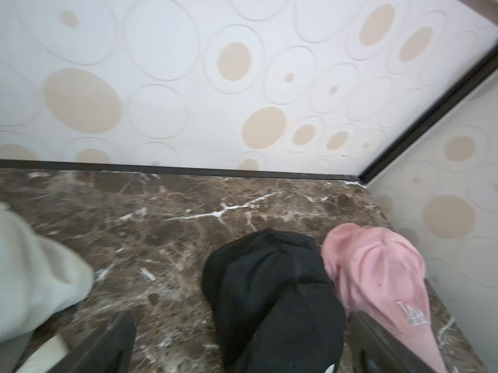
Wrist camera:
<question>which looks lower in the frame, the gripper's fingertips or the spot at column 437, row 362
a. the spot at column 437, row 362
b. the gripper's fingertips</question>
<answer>a</answer>
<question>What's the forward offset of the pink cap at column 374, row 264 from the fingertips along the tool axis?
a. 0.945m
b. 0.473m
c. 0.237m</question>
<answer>c</answer>
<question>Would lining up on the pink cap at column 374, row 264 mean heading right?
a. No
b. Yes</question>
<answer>b</answer>
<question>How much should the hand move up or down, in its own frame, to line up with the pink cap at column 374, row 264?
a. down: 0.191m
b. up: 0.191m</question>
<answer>a</answer>
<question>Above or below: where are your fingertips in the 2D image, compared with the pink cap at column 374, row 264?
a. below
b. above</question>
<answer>a</answer>
